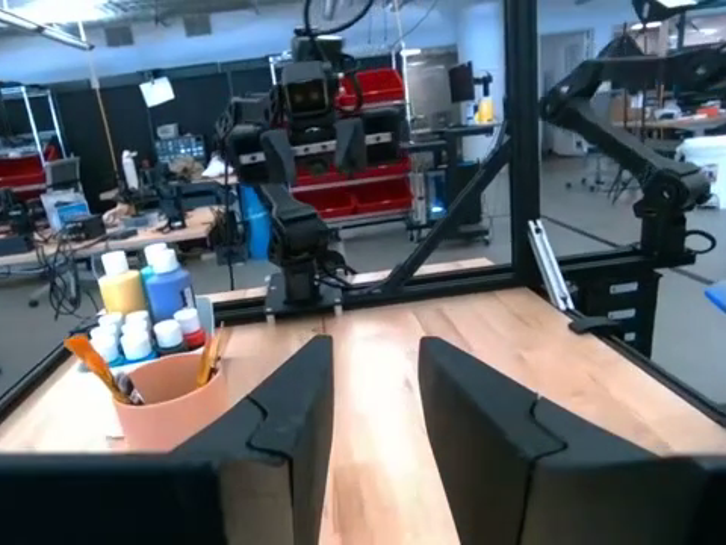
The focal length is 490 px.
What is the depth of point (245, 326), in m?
0.775
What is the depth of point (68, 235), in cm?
209.0
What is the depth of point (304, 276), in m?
0.774
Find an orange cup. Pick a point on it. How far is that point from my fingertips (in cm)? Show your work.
Where the fingertips would meet: pixel (379, 362), depth ≈ 11.0 cm
Orange cup: pixel (183, 407), depth ≈ 31.2 cm
Forward = object depth − fingertip depth = 31.2 − 11.0 = 20.2 cm
Right of the fingertips ≈ -10.6 cm
Down from the fingertips ≈ 6.5 cm
Total distance = √(forward² + right² + down²) = √(20.2² + (-10.6)² + 6.5²) = 23.7 cm
